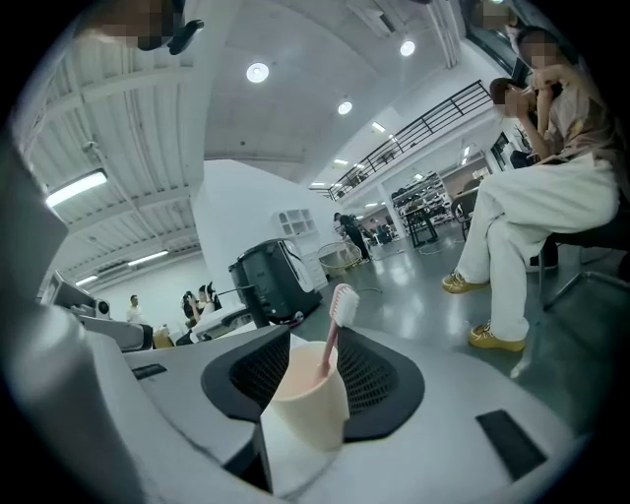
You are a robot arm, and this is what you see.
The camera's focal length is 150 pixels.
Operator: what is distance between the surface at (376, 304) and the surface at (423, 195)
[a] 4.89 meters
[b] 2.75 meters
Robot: a
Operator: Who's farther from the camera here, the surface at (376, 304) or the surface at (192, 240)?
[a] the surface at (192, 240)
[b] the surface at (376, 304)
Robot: a
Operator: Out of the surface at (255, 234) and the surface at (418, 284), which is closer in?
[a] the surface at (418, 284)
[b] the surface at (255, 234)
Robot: a
